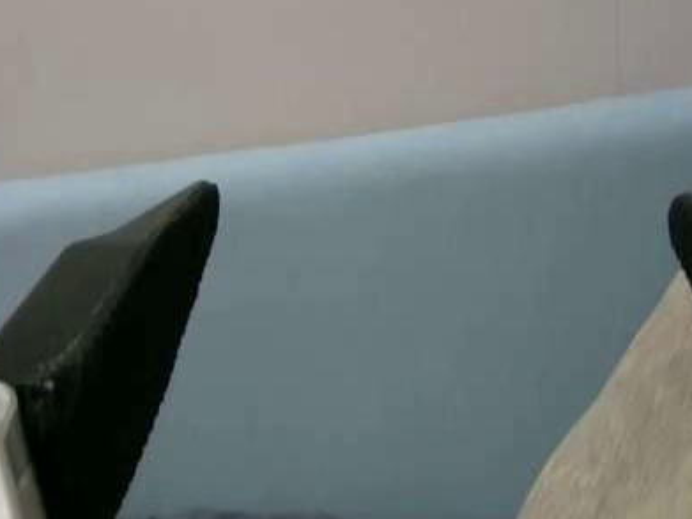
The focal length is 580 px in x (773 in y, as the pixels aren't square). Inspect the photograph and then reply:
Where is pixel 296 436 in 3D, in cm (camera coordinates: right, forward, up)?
(-6.2, 76.9, -17.2)

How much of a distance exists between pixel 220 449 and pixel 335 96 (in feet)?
1.291

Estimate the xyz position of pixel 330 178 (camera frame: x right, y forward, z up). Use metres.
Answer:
(-0.018, 0.712, 0.076)

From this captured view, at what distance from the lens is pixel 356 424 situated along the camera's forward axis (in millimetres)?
745

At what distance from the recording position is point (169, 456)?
0.821 metres

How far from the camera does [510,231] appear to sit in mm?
659

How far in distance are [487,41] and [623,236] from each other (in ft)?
0.869

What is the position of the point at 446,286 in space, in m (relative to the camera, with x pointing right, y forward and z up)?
(0.123, 0.688, -0.023)

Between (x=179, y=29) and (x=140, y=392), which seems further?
(x=179, y=29)

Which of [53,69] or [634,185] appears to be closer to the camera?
[634,185]

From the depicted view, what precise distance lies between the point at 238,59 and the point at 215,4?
6.5 cm

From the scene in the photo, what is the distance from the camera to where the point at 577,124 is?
632 millimetres

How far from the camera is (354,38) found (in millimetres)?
787

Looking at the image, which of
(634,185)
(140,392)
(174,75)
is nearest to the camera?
(140,392)

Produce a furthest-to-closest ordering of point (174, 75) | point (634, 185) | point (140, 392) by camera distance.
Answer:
1. point (174, 75)
2. point (634, 185)
3. point (140, 392)

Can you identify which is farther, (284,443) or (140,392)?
(284,443)

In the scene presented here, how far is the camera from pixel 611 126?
2.039ft

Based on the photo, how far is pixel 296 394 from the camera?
759 millimetres

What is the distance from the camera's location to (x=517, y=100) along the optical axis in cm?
75.8

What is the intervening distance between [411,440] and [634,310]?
294 millimetres

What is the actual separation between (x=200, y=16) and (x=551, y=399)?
61.5cm

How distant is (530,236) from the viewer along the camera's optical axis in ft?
2.148

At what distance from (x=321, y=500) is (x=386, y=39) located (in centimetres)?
47.1
